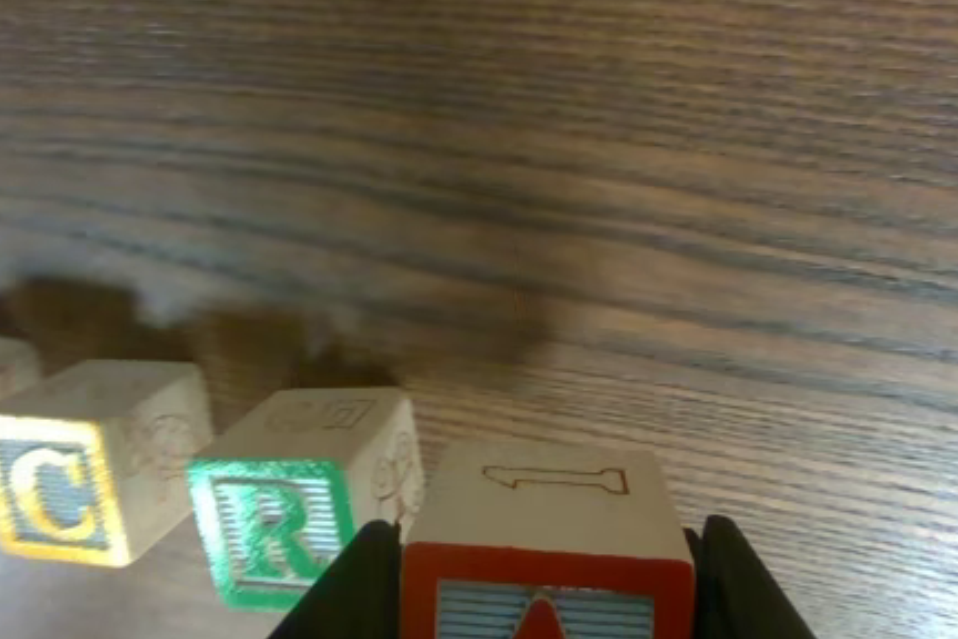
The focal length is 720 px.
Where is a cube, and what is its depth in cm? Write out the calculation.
Pixel: (313, 469)
Opposite edges: (207, 554), (411, 409)
Span in the image = √((411 − 207)² + (554 − 409)²) = 250 px
Physical span ≈ 4.4 cm
Depth = focal length × physical span / span in the image = 720 × 4.4 / 250 = 12.7 cm
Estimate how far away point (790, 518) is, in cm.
13.3
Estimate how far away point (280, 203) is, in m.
0.14
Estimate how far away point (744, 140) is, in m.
0.12
